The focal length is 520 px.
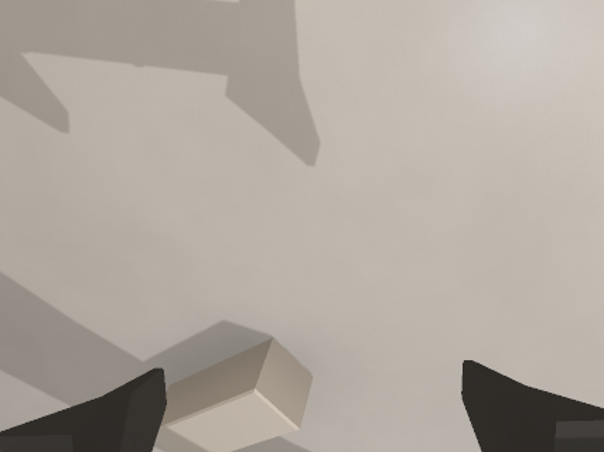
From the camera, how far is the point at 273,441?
1.016 feet

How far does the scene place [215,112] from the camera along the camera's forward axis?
19.4 centimetres

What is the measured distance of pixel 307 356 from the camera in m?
0.260

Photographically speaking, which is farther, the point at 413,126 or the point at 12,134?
the point at 12,134

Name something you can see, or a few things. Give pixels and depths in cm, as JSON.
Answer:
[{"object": "block", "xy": [235, 404], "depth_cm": 23.9}]

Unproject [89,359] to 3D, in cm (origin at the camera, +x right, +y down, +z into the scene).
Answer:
(-12.2, 7.7, 30.2)

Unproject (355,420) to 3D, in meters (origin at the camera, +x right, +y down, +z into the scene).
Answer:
(0.029, 0.106, 0.281)

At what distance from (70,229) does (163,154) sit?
0.070 metres

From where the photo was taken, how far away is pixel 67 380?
0.320 m

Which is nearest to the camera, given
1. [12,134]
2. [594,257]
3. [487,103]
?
[487,103]

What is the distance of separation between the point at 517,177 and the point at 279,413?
145mm

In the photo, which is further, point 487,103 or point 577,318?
point 577,318

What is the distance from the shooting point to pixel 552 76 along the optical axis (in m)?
0.161

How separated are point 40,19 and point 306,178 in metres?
0.110

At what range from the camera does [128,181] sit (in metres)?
0.221

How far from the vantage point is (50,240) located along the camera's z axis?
0.252 meters

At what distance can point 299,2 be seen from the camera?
0.165 meters

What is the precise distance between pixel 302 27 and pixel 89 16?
2.97 inches
